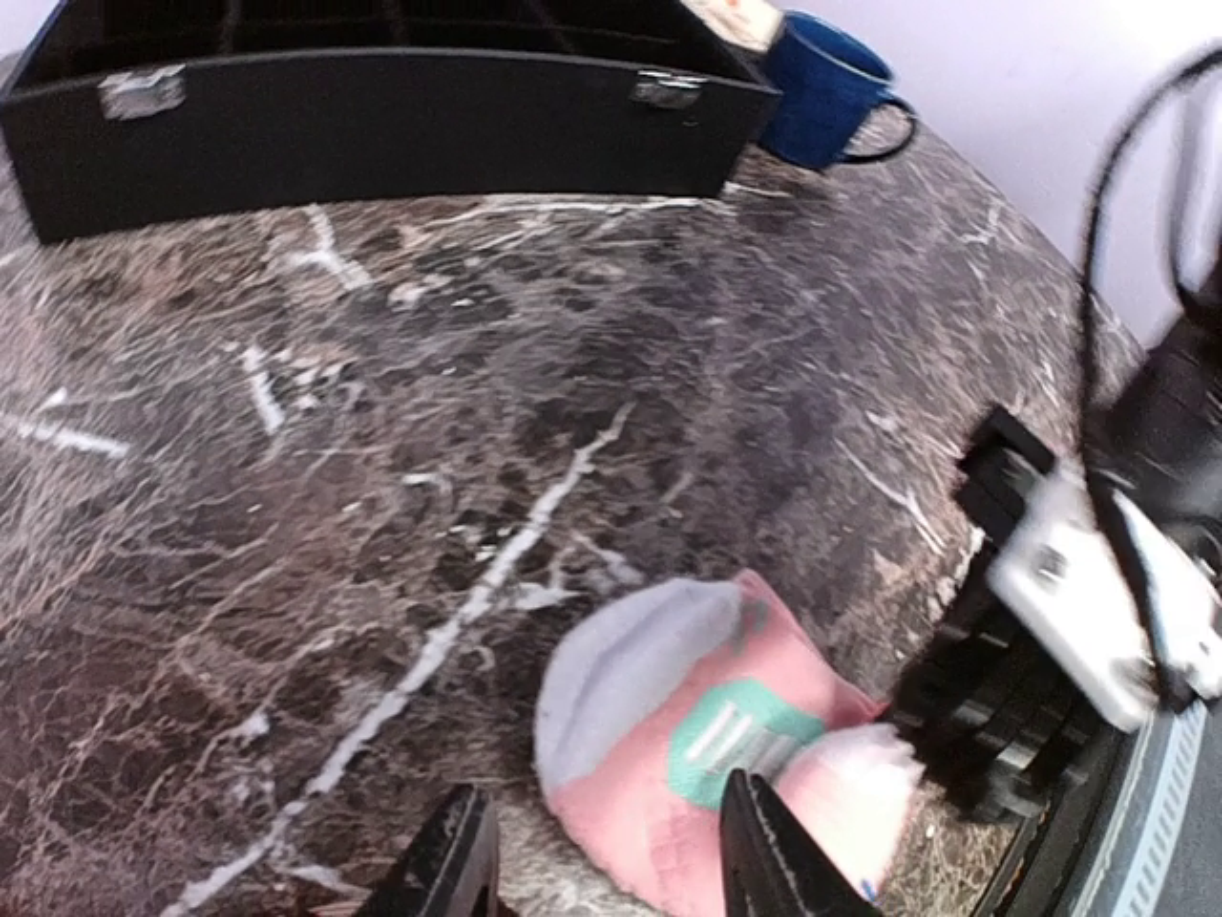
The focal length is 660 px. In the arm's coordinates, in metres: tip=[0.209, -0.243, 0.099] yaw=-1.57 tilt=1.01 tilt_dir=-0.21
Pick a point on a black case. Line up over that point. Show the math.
Black case: at (149, 109)
Spot straight below the gripper: (502, 814)
Gap right in the picture ≈ -0.163 m
Gap up in the picture ≈ 0.205 m
Picture right, in the arm's axes = (cos(yaw), sin(yaw)) = (cos(-1.57), sin(-1.57)) = (0.001, -1.000)
Picture up, in the arm's axes = (-sin(yaw), cos(yaw)) = (1.000, 0.001)
Move = gap right × picture right + gap up × picture up = -0.163 × (0.001, -1.000) + 0.205 × (1.000, 0.001) = (0.205, 0.163) m
Goal = tip + move = (0.209, -0.243) + (0.205, 0.163) = (0.414, -0.080) m
Distance to move = √(0.205² + 0.163²) = 0.262 m
Lined up already (within 0.02 m)? 0.262 ≥ 0.02, so no
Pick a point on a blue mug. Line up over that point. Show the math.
Blue mug: at (833, 81)
Spot straight below the gripper: (502, 814)
Gap right in the picture ≈ 0.162 m
Gap up in the picture ≈ 0.377 m
Picture right, in the arm's axes = (cos(yaw), sin(yaw)) = (cos(-1.57), sin(-1.57)) = (0.001, -1.000)
Picture up, in the arm's axes = (-sin(yaw), cos(yaw)) = (1.000, 0.001)
Move = gap right × picture right + gap up × picture up = 0.162 × (0.001, -1.000) + 0.377 × (1.000, 0.001) = (0.377, -0.162) m
Goal = tip + move = (0.209, -0.243) + (0.377, -0.162) = (0.586, -0.405) m
Distance to move = √(0.377² + (-0.162)²) = 0.410 m
Lined up already (within 0.02 m)? 0.410 ≥ 0.02, so no
